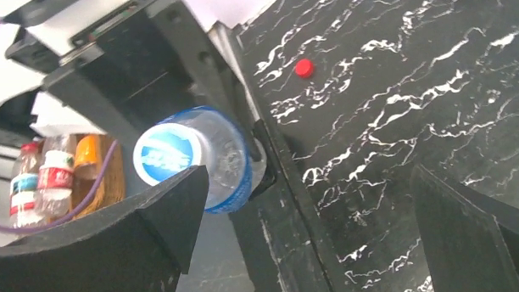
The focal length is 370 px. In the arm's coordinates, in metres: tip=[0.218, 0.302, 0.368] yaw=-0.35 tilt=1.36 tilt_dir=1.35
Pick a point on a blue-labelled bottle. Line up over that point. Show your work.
Blue-labelled bottle: at (197, 139)
Where the gripper would land: (464, 251)
Gap right in the image ≈ -0.049 m
Gap up in the image ≈ 0.017 m
Image right, in the arm's axes = (cos(yaw), sin(yaw)) = (cos(-0.35), sin(-0.35)) = (0.939, -0.343)
Image up, in the arm's axes = (-sin(yaw), cos(yaw)) = (0.343, 0.939)
Move = gap right · image right + gap up · image up = -0.049 · (0.939, -0.343) + 0.017 · (0.343, 0.939) = (-0.040, 0.033) m
Goal = tip + move = (0.218, 0.302) + (-0.040, 0.033) = (0.178, 0.335) m
Length of the move = √((-0.040)² + 0.033²) = 0.052 m
Lined up already (within 0.02 m)? 0.052 ≥ 0.02, so no
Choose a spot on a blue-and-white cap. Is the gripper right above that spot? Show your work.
Blue-and-white cap: at (169, 150)
Where the gripper would land: (464, 251)
Gap right in the image ≈ -0.059 m
Gap up in the image ≈ 0.013 m
Image right, in the arm's axes = (cos(yaw), sin(yaw)) = (cos(-0.35), sin(-0.35)) = (0.939, -0.343)
Image up, in the arm's axes = (-sin(yaw), cos(yaw)) = (0.343, 0.939)
Move = gap right · image right + gap up · image up = -0.059 · (0.939, -0.343) + 0.013 · (0.343, 0.939) = (-0.051, 0.032) m
Goal = tip + move = (0.218, 0.302) + (-0.051, 0.032) = (0.167, 0.334) m
Length of the move = √((-0.051)² + 0.032²) = 0.060 m
Lined up (within 0.02 m)? 0.060 ≥ 0.02, so no
